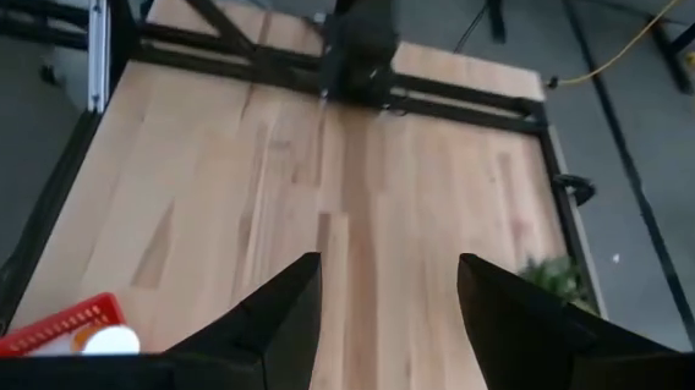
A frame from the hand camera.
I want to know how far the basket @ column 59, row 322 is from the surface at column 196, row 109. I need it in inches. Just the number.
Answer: 13.5
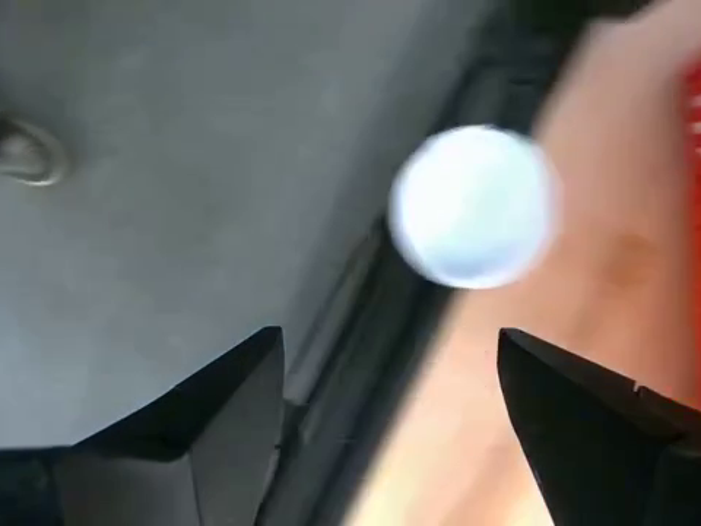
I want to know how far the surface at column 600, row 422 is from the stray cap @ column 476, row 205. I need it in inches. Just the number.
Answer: 2.9
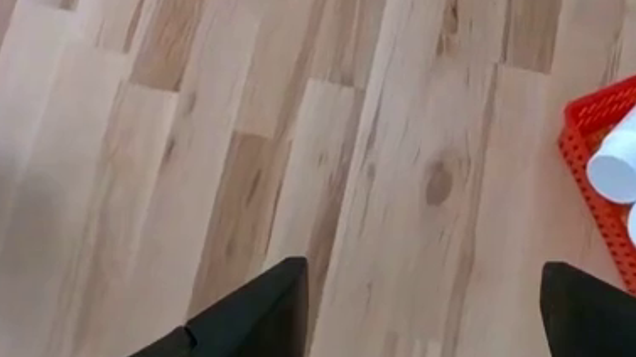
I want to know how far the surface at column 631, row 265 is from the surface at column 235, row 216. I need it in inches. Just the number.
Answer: 10.6
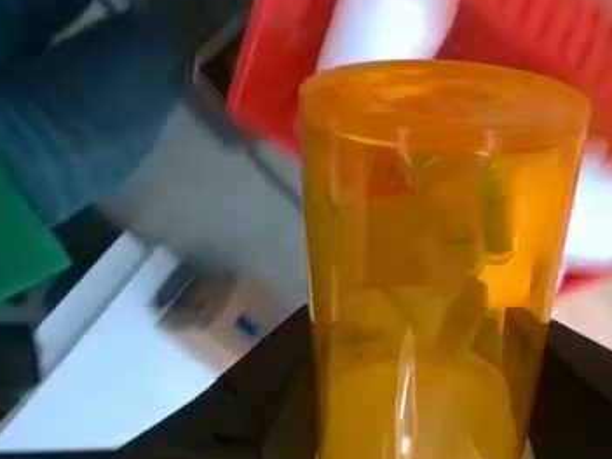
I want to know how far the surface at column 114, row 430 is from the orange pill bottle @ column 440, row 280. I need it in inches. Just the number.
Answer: 131.0
